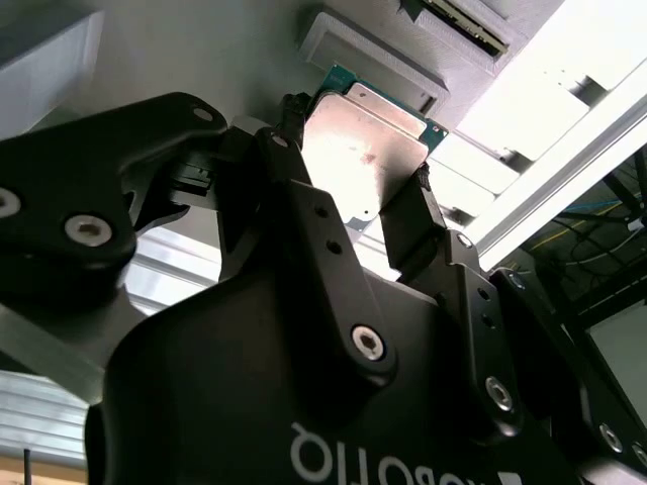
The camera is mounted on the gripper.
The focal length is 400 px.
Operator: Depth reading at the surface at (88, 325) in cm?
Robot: Approximately 6.5 cm.
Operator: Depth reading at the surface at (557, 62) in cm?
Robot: Approximately 16.2 cm.
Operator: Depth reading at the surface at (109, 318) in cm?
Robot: Approximately 6.7 cm.
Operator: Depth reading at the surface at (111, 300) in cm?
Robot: Approximately 6.9 cm.
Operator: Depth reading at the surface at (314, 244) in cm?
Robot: Approximately 8.2 cm.
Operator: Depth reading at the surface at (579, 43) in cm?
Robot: Approximately 15.7 cm.
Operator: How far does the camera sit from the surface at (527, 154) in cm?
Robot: Approximately 19.1 cm.
